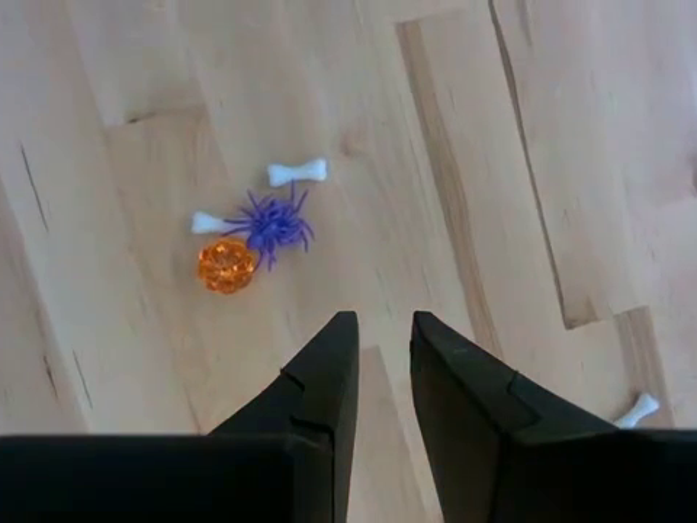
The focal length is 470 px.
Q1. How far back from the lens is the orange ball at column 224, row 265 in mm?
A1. 195mm

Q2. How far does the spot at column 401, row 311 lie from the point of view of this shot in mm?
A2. 214mm

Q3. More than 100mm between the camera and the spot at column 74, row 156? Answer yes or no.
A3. yes

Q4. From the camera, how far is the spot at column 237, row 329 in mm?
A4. 207mm

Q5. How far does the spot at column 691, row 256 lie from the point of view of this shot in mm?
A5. 226mm

